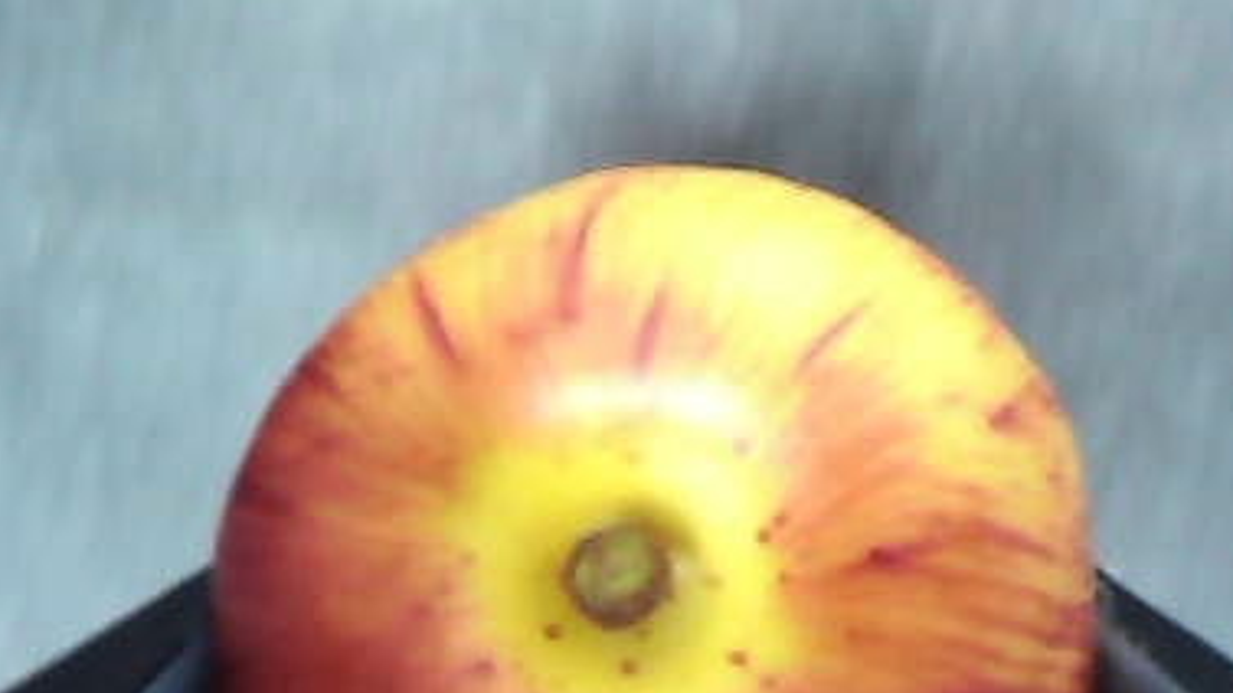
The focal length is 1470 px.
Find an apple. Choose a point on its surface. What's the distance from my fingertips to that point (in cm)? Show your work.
Where the fingertips would meet: at (678, 586), depth ≈ 13.4 cm
Apple: at (659, 586), depth ≈ 9.7 cm
Ahead = object depth - fingertip depth = 9.7 - 13.4 = -3.7 cm
Right of the fingertips ≈ -0.1 cm
Down from the fingertips ≈ -0.7 cm
Straight-line distance = √(ahead² + right² + down²) = √((-3.7)² + (-0.1)² + (-0.7)²) = 3.8 cm
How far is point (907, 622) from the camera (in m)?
0.098
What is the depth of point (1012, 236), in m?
0.165
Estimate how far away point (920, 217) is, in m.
0.167
